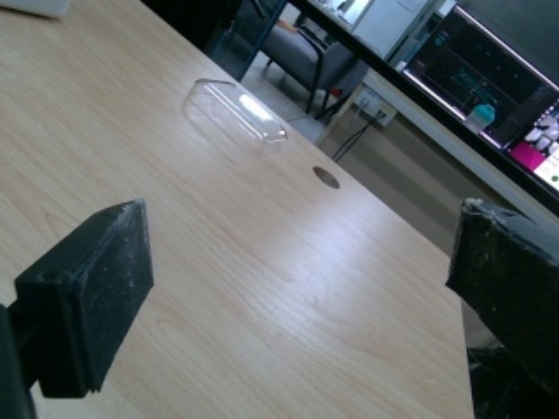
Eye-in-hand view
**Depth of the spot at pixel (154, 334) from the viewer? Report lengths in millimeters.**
Somewhere near 210 mm.

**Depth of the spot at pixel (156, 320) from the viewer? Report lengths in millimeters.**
Somewhere near 218 mm.

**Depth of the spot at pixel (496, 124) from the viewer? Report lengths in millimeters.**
Somewhere near 1395 mm.

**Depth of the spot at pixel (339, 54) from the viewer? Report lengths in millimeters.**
Somewhere near 2201 mm.

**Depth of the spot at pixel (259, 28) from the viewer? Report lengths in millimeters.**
Somewhere near 1471 mm.

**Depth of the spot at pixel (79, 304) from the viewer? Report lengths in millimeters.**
Somewhere near 63 mm.

